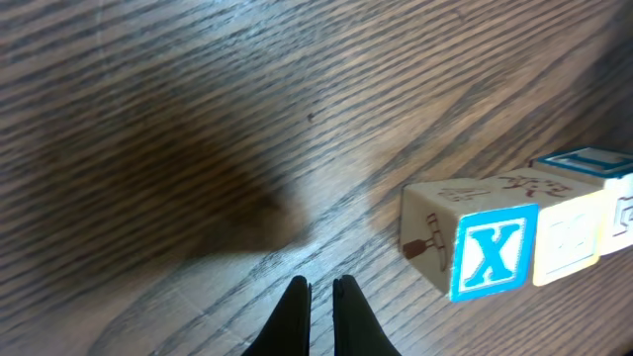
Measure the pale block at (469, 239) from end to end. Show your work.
Actual size ~ 4.2 cm
Opposite edges: (469, 179), (469, 299)
Size in the image = 299 - 179 = 120 px
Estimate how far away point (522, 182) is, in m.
0.117
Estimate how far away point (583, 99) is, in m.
0.131
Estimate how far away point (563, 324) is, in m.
0.171
